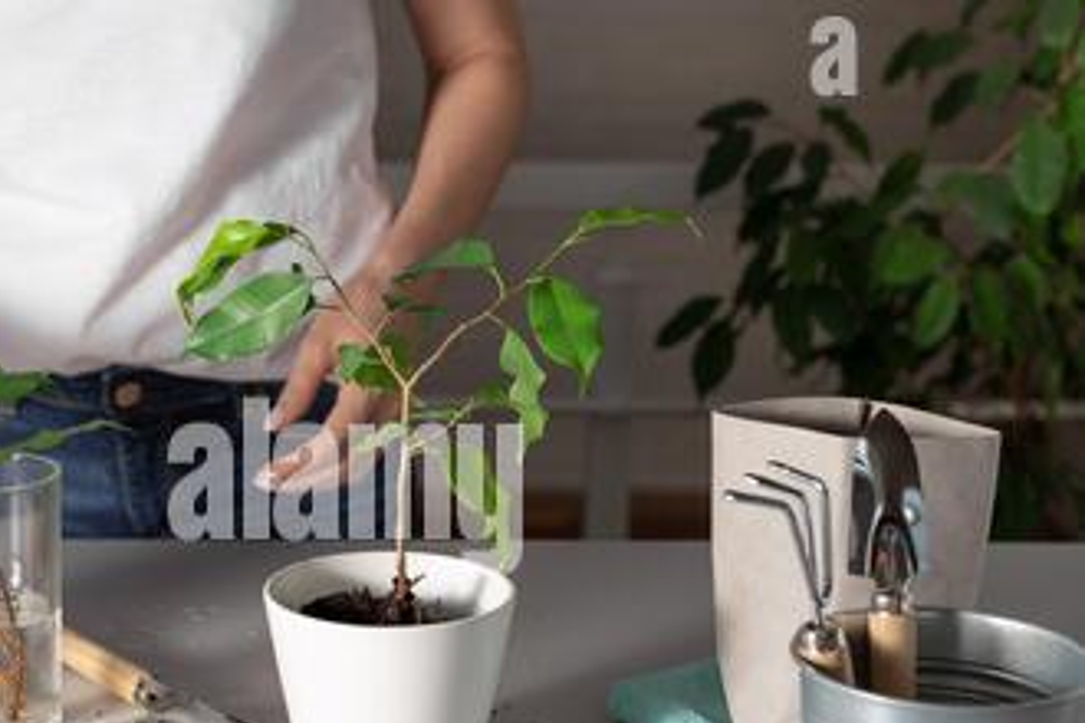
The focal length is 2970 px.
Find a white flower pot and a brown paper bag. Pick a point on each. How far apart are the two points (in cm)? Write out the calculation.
White flower pot: pixel (389, 685), depth ≈ 132.6 cm
Brown paper bag: pixel (777, 566), depth ≈ 137.2 cm
Gap in the image plane ≈ 18.7 cm
Depth gap = 137.2 - 132.6 = 4.6 cm
Total distance = sqrt(gap in the image plane^2 + depth gap^2) = sqrt(18.7^2 + 4.6^2) = 19.3 cm
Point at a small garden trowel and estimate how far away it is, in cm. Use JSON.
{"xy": [889, 547], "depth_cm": 126.3}
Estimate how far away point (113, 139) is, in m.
1.784
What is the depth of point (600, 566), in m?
1.706
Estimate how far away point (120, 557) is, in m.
1.711
